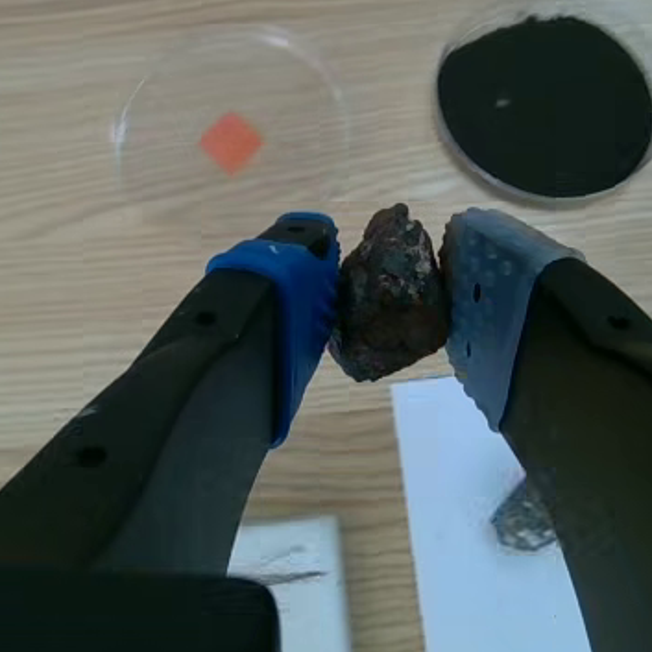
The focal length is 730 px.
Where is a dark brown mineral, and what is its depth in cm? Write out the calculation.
Location: (390, 294)
Edges: (363, 241), (402, 366)
Size in pixels = √((402 - 363)² + (366 - 241)²) = 131 px
Actual size ≈ 2.4 cm
Distance = focal length · actual size / size in pixels = 730 · 2.4 / 131 = 13.4 cm
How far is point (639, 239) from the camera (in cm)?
26.7
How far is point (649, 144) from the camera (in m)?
0.28
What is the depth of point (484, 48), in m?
0.29
